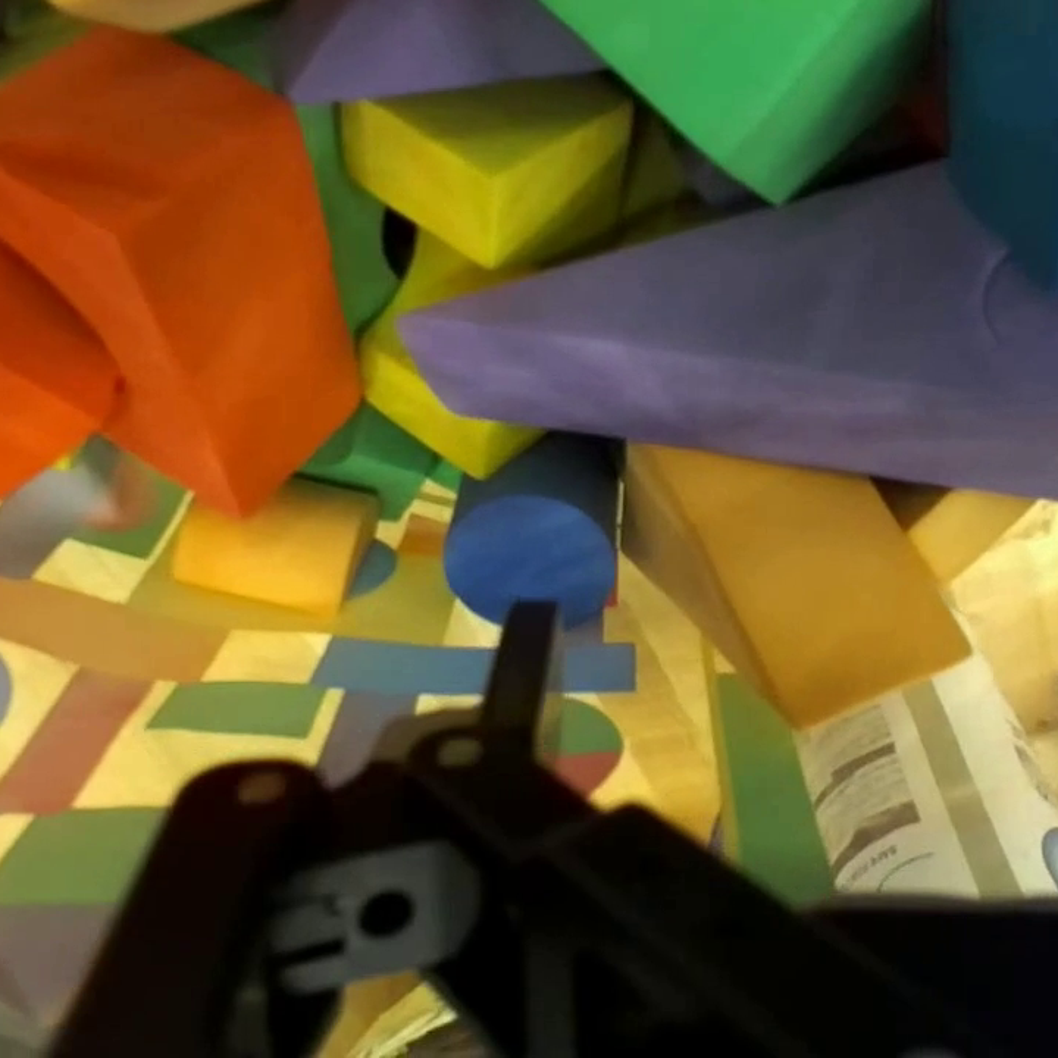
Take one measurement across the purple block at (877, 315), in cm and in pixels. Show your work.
Real size ≈ 5.1 cm
Endpoints: (856, 470), (898, 173)
Size in pixels = √((898 - 856)² + (470 - 173)²) = 300 px
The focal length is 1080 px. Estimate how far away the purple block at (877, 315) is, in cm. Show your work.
Depth = focal length × real size / size in pixels = 1080 × 5.1 / 300 = 18.4 cm
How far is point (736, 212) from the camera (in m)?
0.201
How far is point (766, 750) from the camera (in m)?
0.214
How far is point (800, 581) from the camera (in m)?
0.199
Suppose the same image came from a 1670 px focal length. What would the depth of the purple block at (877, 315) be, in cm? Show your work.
Depth = focal length × real size / size in pixels = 1670 × 5.1 / 300 = 28.4 cm
